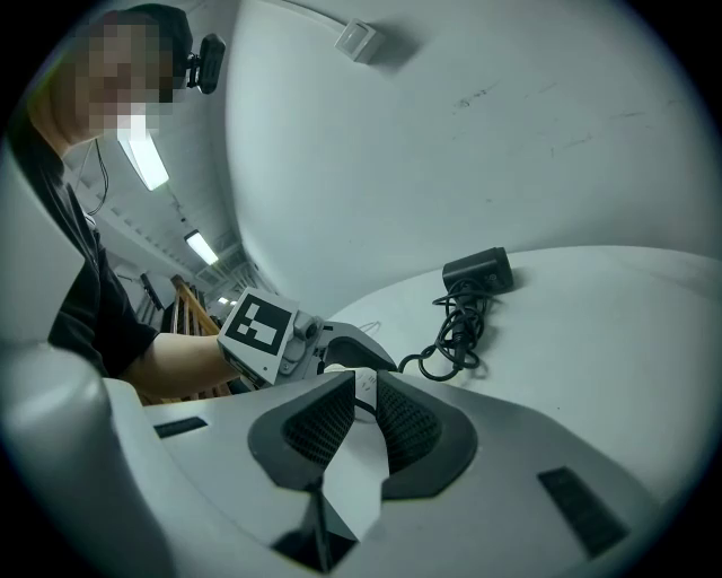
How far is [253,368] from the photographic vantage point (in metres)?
0.13

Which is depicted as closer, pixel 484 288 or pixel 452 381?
pixel 452 381

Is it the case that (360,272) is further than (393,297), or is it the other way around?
(360,272)

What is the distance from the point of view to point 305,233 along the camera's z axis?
0.90 metres

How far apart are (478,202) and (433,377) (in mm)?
357

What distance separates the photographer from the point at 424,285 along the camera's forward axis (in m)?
0.47

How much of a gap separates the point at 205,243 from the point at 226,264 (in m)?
1.52

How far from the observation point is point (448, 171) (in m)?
0.30

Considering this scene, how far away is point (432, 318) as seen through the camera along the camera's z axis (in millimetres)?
330

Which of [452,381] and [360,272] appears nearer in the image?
[452,381]

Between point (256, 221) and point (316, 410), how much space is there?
5.675 feet

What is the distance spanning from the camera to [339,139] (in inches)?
15.76

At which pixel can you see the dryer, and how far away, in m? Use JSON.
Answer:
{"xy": [477, 271], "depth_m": 0.252}

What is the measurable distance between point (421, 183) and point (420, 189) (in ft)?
0.05

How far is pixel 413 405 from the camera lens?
2.61 inches

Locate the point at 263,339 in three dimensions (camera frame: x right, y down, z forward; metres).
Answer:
(-0.093, 0.048, 0.146)

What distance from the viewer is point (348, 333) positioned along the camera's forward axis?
21.8cm

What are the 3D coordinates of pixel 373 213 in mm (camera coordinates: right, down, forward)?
(41, -240, 515)
